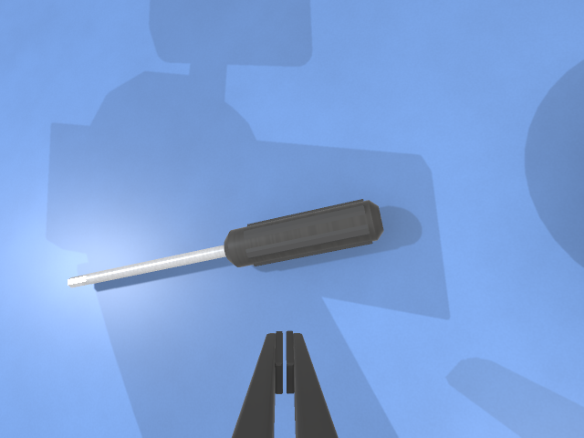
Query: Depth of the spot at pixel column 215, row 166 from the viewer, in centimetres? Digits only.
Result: 18.6
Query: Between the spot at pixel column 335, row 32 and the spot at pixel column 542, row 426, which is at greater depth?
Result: spot at pixel column 335, row 32
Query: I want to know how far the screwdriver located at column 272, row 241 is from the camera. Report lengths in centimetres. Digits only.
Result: 15.3
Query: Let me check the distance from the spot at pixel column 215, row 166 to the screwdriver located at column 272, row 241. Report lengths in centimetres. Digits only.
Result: 5.3
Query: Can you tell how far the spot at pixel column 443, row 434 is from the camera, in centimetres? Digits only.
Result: 13.8
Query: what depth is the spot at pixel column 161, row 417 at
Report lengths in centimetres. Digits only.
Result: 16.5
